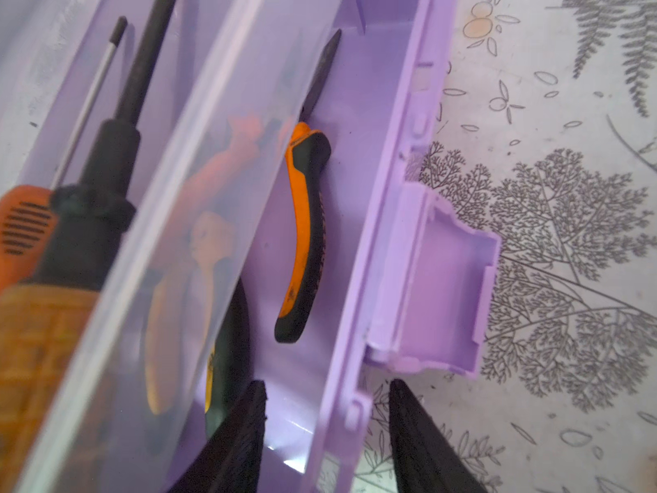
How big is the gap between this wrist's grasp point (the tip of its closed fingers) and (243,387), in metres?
0.06

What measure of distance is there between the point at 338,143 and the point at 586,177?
0.353 ft

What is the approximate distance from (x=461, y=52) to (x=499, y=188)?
7.0 cm

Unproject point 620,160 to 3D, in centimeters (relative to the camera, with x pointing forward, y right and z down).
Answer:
(10.6, 11.3, -3.1)

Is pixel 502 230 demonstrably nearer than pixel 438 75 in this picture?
No

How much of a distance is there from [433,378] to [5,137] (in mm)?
461

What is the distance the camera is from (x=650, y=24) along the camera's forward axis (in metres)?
0.11

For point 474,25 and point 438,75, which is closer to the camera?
point 438,75

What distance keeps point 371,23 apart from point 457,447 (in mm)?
195

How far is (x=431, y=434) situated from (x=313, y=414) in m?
0.07

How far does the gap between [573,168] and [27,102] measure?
47.5cm

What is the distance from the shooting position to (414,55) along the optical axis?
0.199 feet

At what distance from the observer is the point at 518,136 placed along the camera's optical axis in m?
0.12

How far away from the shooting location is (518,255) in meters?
0.11

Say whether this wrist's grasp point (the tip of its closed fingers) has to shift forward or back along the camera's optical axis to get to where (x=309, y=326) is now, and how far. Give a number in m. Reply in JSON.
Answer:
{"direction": "forward", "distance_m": 0.040}

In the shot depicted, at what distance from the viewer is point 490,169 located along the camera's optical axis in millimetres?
121

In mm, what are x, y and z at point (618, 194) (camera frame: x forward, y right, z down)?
(104, 110, -19)

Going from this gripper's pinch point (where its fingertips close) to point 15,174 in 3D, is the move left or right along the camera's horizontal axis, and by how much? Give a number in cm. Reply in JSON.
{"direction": "left", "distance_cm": 30.8}

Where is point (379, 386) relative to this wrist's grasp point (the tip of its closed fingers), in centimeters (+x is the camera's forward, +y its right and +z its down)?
(2.5, 2.3, 0.8)

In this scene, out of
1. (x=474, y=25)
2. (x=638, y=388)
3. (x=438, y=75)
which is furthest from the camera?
(x=474, y=25)

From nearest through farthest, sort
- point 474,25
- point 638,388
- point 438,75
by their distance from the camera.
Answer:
1. point 438,75
2. point 638,388
3. point 474,25

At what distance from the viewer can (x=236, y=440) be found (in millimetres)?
69

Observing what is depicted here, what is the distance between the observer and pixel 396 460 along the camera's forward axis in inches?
3.46

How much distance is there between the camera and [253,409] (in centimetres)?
8.0

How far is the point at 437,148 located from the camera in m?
0.13

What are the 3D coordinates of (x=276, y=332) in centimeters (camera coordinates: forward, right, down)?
(12.6, -2.3, 3.6)
